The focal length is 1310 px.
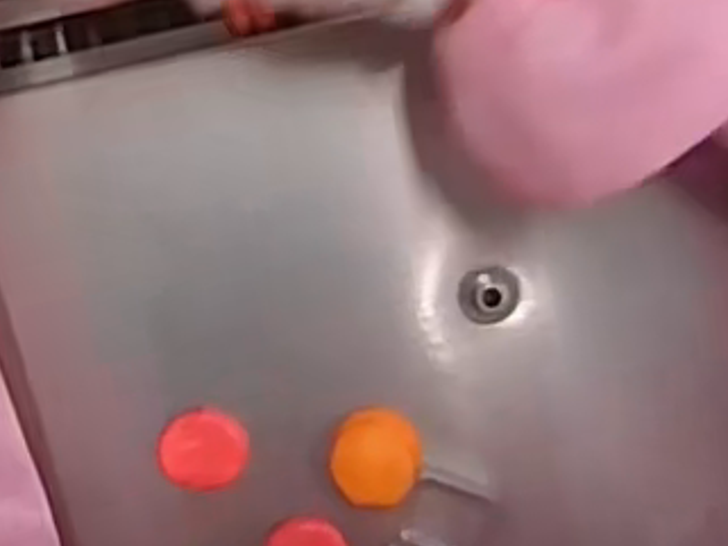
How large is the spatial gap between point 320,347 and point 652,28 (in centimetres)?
20.8

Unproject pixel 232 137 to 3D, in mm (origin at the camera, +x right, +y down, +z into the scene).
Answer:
(-44, -45, 441)

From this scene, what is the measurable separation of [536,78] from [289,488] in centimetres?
21.6

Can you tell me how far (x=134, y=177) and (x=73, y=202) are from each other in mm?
22

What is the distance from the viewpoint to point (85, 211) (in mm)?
435

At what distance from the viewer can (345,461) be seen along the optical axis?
430 mm

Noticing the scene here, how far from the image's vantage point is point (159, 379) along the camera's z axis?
449mm

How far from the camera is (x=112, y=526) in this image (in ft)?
1.461

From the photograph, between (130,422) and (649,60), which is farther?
(130,422)

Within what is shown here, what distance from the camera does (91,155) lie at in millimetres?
433

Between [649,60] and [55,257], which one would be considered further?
[55,257]

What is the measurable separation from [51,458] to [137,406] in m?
0.034

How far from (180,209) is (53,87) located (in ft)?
0.188

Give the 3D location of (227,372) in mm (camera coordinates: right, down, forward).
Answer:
(-47, 35, 454)

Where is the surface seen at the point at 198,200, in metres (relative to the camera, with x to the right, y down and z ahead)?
(-0.056, -0.024, 0.443)

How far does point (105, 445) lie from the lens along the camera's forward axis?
17.53 inches

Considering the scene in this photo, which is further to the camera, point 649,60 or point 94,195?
point 94,195

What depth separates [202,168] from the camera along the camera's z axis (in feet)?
1.448

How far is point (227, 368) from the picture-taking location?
453 mm

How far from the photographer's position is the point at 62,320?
1.443ft

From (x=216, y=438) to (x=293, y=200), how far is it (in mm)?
86
